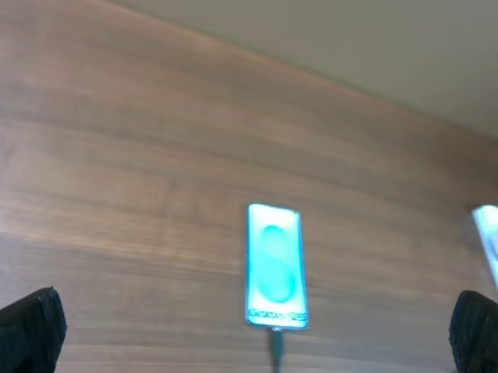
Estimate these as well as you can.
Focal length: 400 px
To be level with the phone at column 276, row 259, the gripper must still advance 30 centimetres.
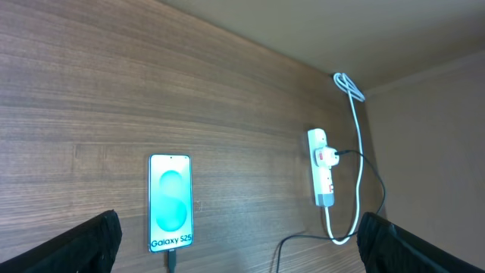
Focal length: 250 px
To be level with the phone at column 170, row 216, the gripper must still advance 22 centimetres.
